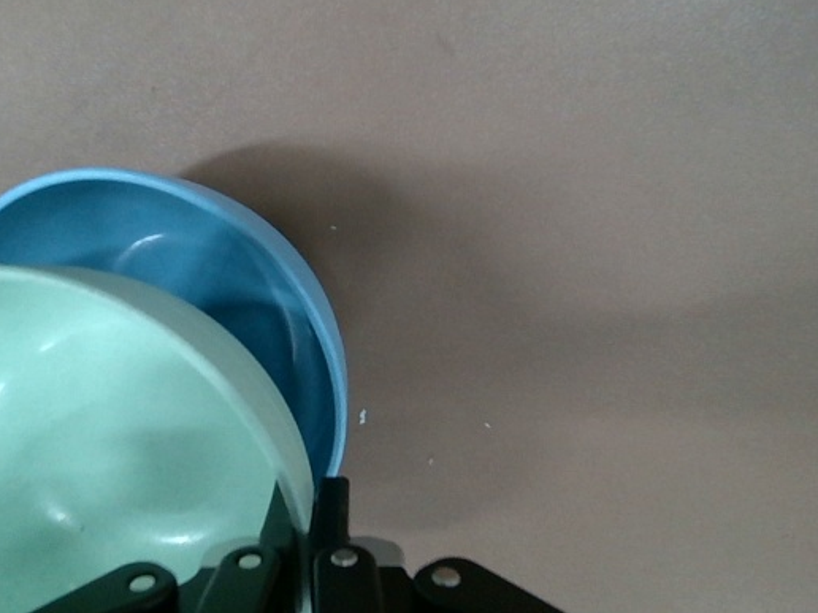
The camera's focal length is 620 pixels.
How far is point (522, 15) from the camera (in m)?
0.176
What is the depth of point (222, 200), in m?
0.173
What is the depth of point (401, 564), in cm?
13.0
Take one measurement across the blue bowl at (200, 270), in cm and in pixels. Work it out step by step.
Real size ≈ 10.8 cm
Edges: (14, 188), (346, 381)
Size in the image = √((346 - 14)² + (381 - 188)²) = 384 px
